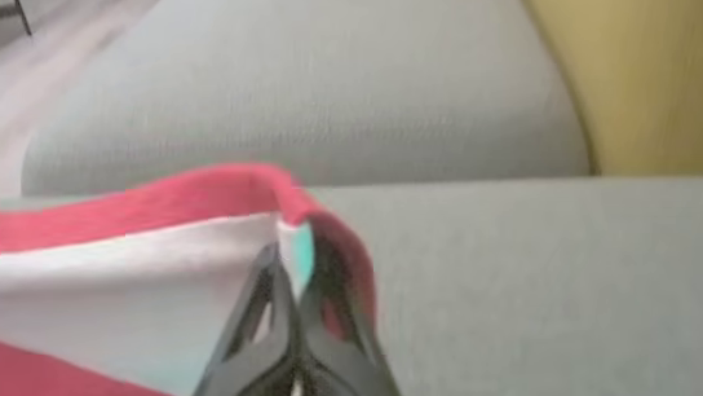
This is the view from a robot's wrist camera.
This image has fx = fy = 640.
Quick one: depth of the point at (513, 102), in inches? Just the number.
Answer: 23
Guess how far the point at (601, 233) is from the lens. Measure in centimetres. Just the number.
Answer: 35
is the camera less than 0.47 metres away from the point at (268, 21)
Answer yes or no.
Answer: no
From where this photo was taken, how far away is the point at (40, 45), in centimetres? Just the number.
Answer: 208
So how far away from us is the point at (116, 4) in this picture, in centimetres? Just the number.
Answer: 242
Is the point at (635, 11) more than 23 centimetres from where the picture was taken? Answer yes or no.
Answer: yes
